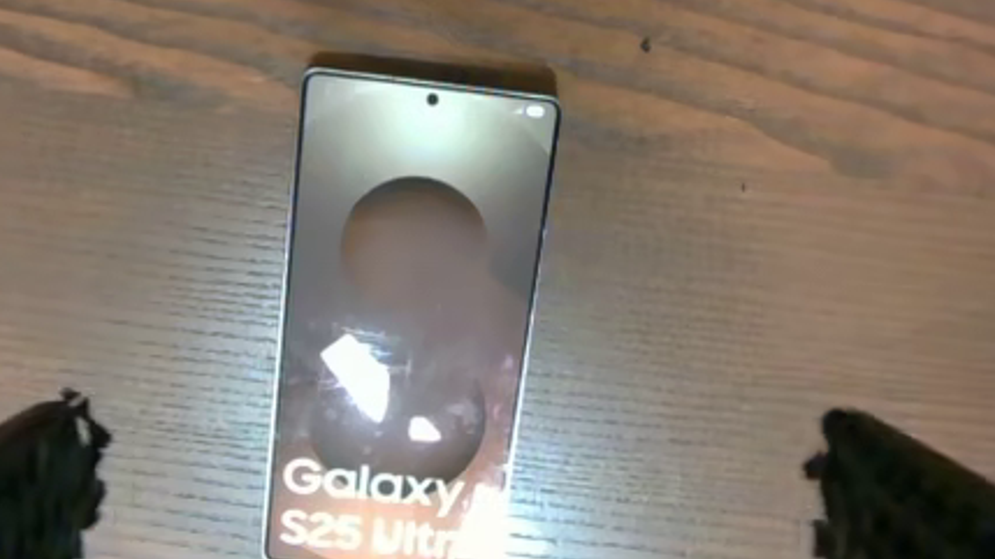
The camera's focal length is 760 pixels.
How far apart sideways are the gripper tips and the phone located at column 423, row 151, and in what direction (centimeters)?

1.4 centimeters to the left

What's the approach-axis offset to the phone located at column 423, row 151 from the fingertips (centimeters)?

around 13.2 centimeters

